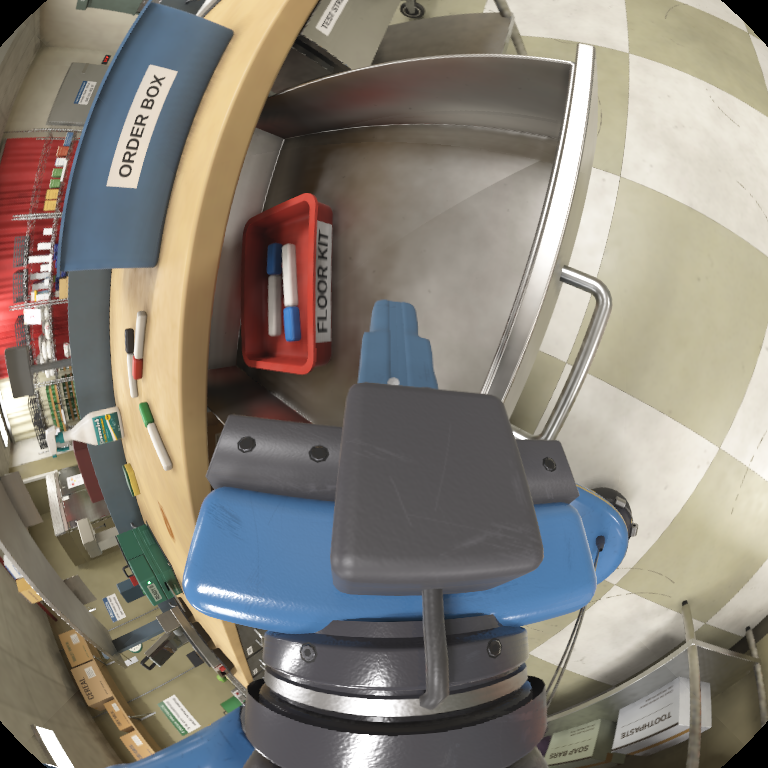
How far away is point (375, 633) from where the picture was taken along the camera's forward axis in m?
0.04

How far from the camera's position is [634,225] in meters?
0.61

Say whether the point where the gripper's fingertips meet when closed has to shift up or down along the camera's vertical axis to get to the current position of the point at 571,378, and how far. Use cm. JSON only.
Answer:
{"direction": "down", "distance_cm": 2.7}

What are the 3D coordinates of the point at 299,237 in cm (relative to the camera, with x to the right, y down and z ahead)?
(-11.0, -19.1, 36.0)

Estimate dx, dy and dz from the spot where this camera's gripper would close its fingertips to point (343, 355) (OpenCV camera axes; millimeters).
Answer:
(-51, -3, 200)

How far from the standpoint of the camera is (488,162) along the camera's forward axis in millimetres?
223

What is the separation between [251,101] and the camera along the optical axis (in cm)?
19.6

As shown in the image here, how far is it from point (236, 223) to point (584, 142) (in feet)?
1.45

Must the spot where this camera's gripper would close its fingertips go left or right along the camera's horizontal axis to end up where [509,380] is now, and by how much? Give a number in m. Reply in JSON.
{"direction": "right", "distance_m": 0.060}

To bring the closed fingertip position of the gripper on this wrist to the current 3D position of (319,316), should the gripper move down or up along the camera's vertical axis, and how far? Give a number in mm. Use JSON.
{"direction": "up", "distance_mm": 45}

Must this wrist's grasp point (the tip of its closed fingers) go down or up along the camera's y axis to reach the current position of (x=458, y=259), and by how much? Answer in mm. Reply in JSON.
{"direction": "up", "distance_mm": 84}

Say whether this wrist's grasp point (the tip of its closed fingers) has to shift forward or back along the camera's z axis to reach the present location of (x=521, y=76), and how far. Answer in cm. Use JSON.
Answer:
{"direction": "back", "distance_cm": 3.5}

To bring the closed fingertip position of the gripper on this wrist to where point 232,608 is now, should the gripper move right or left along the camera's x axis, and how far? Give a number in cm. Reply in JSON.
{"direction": "left", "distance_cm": 3.2}

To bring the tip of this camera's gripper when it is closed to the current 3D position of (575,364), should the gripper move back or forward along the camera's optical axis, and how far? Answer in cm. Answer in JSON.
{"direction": "forward", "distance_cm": 2.1}

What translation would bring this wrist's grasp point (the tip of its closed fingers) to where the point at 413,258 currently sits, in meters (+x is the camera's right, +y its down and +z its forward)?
(0.025, -0.093, 0.131)

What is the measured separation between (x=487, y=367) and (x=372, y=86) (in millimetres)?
287

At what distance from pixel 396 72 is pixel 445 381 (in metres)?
0.29

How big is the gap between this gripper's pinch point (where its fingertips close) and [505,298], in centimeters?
14.2

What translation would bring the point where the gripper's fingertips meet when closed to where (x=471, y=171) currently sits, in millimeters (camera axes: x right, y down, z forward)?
(79, -170, 79)

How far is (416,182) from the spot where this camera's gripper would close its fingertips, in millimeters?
209
